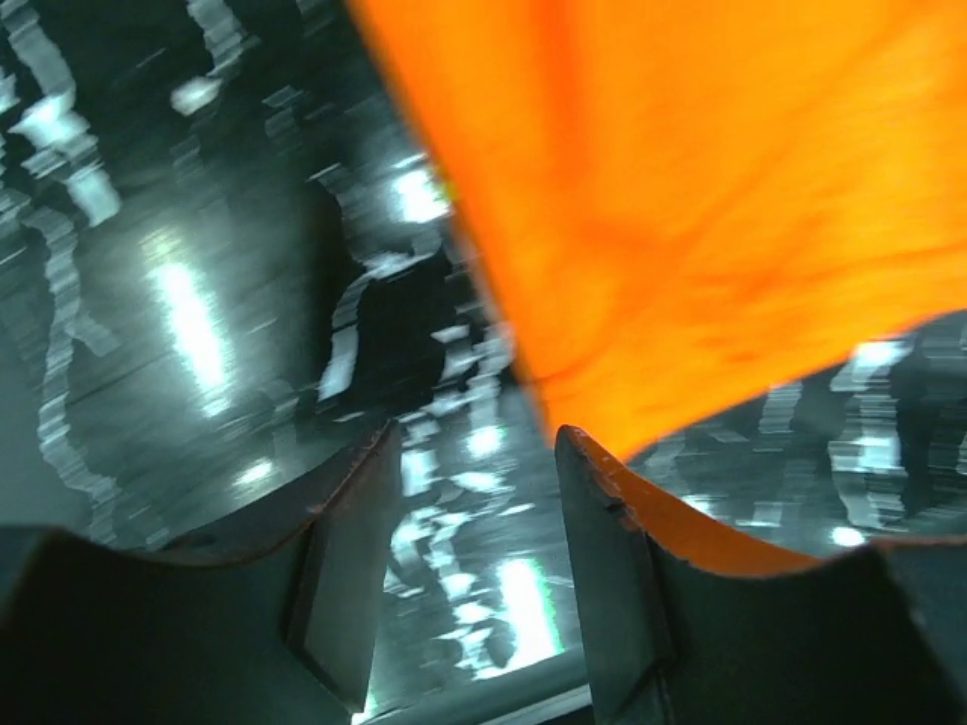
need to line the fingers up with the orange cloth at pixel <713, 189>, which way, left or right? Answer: Right
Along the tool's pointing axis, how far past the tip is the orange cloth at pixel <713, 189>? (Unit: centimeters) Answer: Around 6.1 centimetres
